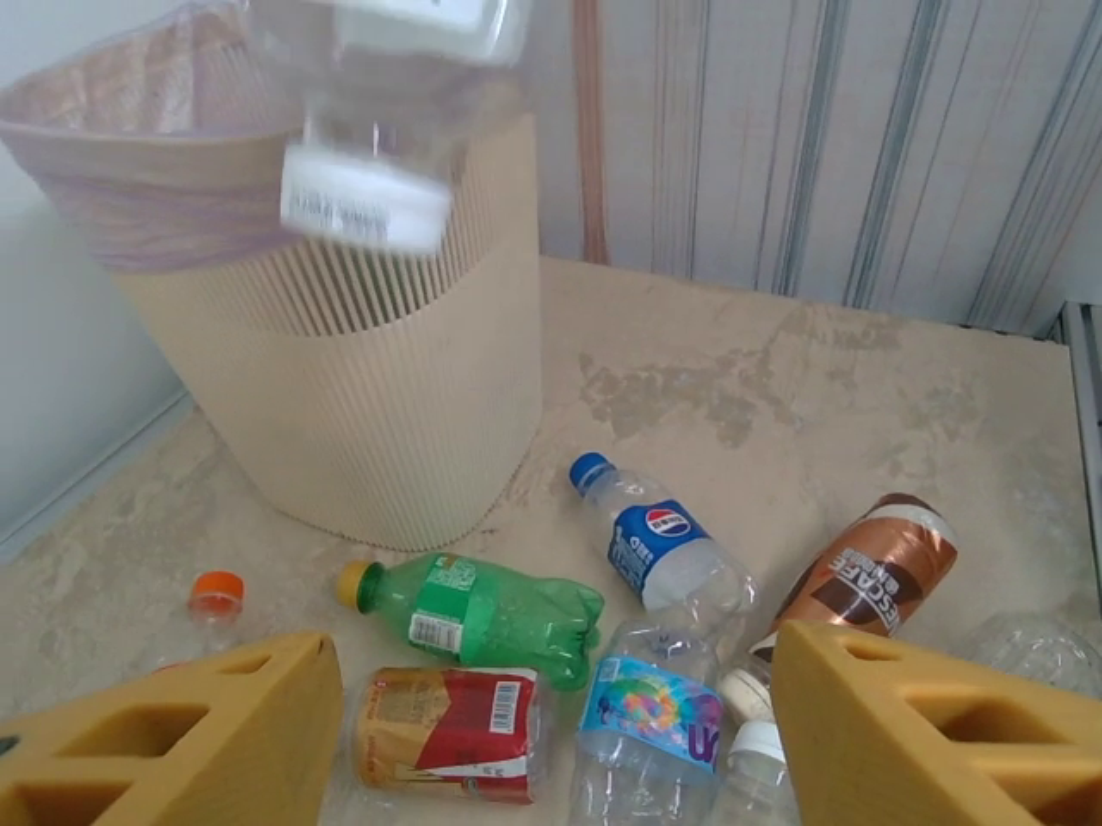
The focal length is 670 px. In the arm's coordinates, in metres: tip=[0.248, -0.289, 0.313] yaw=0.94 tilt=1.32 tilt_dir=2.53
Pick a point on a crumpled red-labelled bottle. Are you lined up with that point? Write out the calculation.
Crumpled red-labelled bottle: at (453, 732)
Spot straight below the gripper: below the image
Gap right in the image ≈ -0.067 m
Gap up in the image ≈ 0.093 m
Image right, in the arm's axes = (cos(yaw), sin(yaw)) = (cos(0.94), sin(0.94)) = (0.590, 0.808)
Image up, in the arm's axes = (-sin(yaw), cos(yaw)) = (-0.808, 0.590)
Move = gap right * image right + gap up * image up = -0.067 * (0.590, 0.808) + 0.093 * (-0.808, 0.590) = (-0.115, 0.001) m
Target = tip + move = (0.248, -0.289) + (-0.115, 0.001) = (0.133, -0.288) m
Distance to move = sqrt((-0.115)^2 + 0.001^2) = 0.115 m
Lined up (within 0.02 m)? 0.115 >= 0.02, so no
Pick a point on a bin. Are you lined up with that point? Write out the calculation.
Bin: at (345, 396)
Spot straight below the gripper: below the image
Gap right in the image ≈ -0.122 m
Gap up in the image ≈ 0.229 m
Image right, in the arm's axes = (cos(yaw), sin(yaw)) = (cos(0.94), sin(0.94)) = (0.590, 0.808)
Image up, in the arm's axes = (-sin(yaw), cos(yaw)) = (-0.808, 0.590)
Move = gap right * image right + gap up * image up = -0.122 * (0.590, 0.808) + 0.229 * (-0.808, 0.590) = (-0.257, 0.037) m
Target = tip + move = (0.248, -0.289) + (-0.257, 0.037) = (-0.009, -0.252) m
Distance to move = sqrt((-0.257)^2 + 0.037^2) = 0.260 m
Lined up (within 0.02 m)? 0.260 >= 0.02, so no
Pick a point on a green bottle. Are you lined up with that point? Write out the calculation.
Green bottle: at (482, 611)
Spot straight below the gripper: below the image
Gap right in the image ≈ -0.058 m
Gap up in the image ≈ 0.159 m
Image right, in the arm's axes = (cos(yaw), sin(yaw)) = (cos(0.94), sin(0.94)) = (0.590, 0.808)
Image up, in the arm's axes = (-sin(yaw), cos(yaw)) = (-0.808, 0.590)
Move = gap right * image right + gap up * image up = -0.058 * (0.590, 0.808) + 0.159 * (-0.808, 0.590) = (-0.163, 0.047) m
Target = tip + move = (0.248, -0.289) + (-0.163, 0.047) = (0.085, -0.242) m
Distance to move = sqrt((-0.163)^2 + 0.047^2) = 0.170 m
Lined up (within 0.02 m)? 0.170 >= 0.02, so no
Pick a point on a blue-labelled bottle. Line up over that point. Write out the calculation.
Blue-labelled bottle: at (663, 542)
Spot straight below the gripper: below the image
Gap right in the image ≈ 0.047 m
Gap up in the image ≈ 0.200 m
Image right, in the arm's axes = (cos(yaw), sin(yaw)) = (cos(0.94), sin(0.94)) = (0.590, 0.808)
Image up, in the arm's axes = (-sin(yaw), cos(yaw)) = (-0.808, 0.590)
Move = gap right * image right + gap up * image up = 0.047 * (0.590, 0.808) + 0.200 * (-0.808, 0.590) = (-0.134, 0.156) m
Target = tip + move = (0.248, -0.289) + (-0.134, 0.156) = (0.114, -0.133) m
Distance to move = sqrt((-0.134)^2 + 0.156^2) = 0.206 m
Lined up before the move (within 0.02 m)? 0.206 >= 0.02, so no
